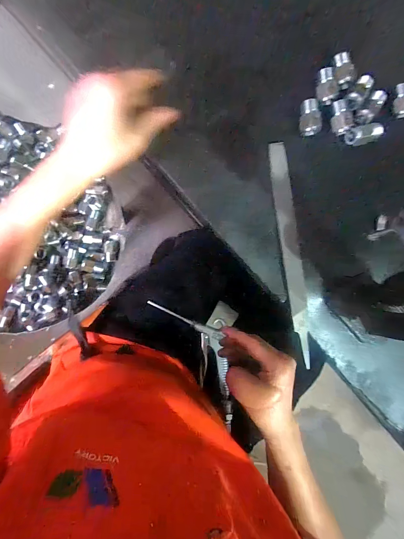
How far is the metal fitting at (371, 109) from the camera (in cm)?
35.2
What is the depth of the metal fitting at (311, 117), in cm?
34.2
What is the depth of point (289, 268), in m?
0.356
